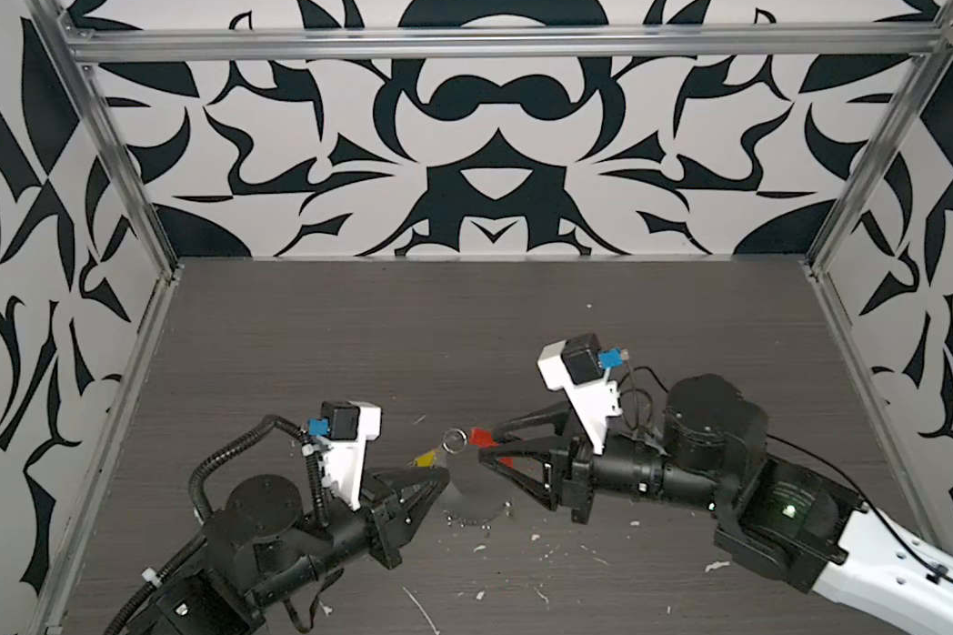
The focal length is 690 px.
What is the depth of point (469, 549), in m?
0.90
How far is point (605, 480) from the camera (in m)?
0.56
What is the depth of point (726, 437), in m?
0.49
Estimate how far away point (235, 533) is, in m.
0.50
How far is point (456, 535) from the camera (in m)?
0.92
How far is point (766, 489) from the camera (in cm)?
52.9
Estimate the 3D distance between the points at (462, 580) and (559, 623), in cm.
13.0
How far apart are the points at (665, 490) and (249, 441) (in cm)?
32.2
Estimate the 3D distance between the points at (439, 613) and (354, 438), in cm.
35.7
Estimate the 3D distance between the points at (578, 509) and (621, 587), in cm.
37.5
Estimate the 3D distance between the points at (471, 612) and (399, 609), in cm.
8.9
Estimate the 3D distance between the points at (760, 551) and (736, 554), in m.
0.02
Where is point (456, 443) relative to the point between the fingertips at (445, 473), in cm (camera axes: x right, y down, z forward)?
1.1, -2.9, 0.0
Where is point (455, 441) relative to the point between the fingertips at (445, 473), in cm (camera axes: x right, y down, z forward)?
1.0, -3.1, 0.1
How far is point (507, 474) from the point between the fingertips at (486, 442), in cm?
3.7
